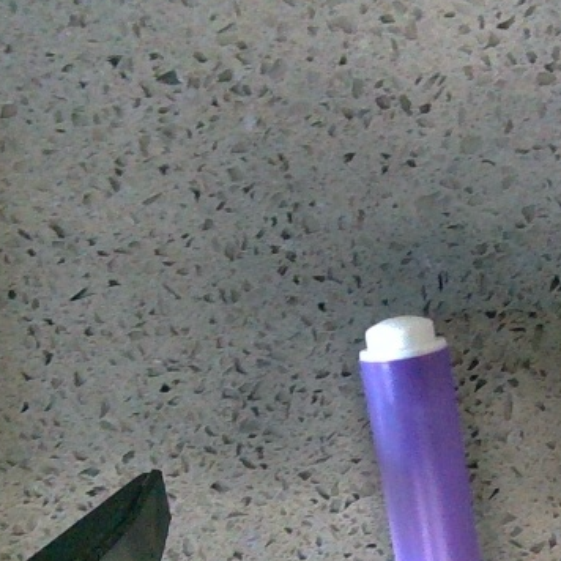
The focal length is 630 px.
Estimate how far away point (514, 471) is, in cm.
11.7
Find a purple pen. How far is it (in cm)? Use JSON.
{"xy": [405, 360], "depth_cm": 10.3}
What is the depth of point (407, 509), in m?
0.108
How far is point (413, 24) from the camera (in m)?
0.109
